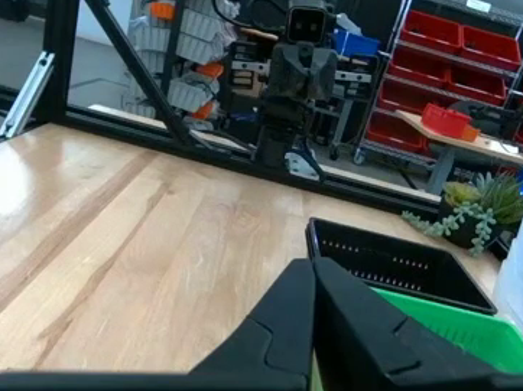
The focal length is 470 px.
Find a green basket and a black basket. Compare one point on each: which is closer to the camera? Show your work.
Green basket: at (484, 335), depth ≈ 35.5 cm
Black basket: at (408, 267), depth ≈ 47.9 cm
Depths: 35.5 < 47.9
Answer: green basket
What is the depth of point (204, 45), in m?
2.80
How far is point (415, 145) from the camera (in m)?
4.54
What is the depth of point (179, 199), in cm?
59.1
